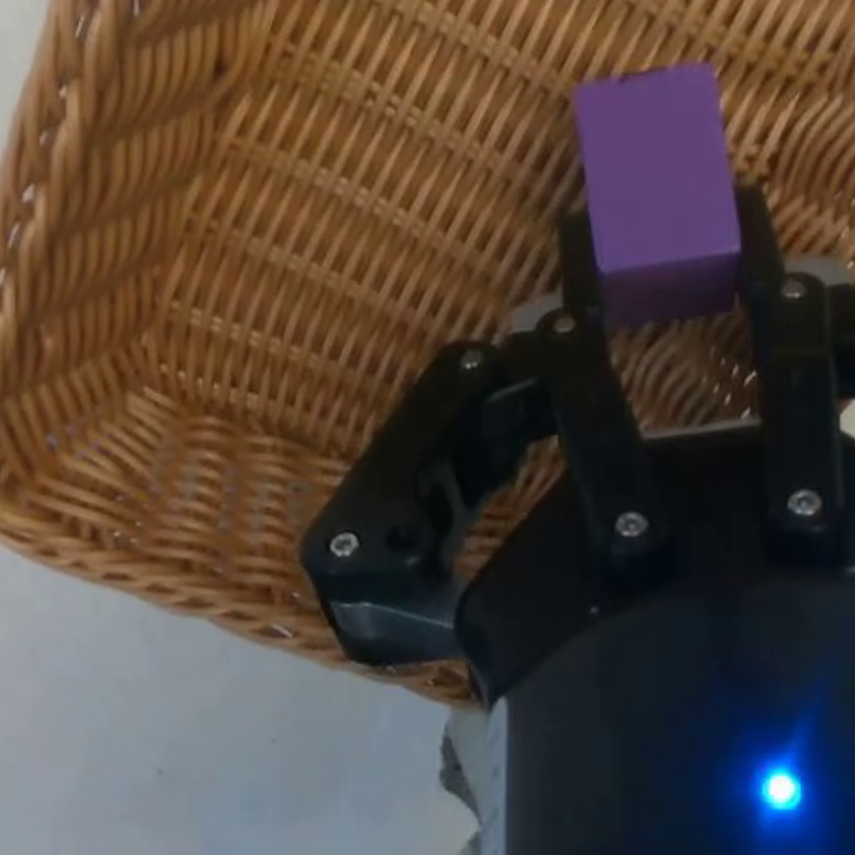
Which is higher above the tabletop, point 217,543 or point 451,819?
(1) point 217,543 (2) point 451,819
(1) point 217,543

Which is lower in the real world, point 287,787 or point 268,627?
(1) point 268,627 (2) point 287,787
(2) point 287,787

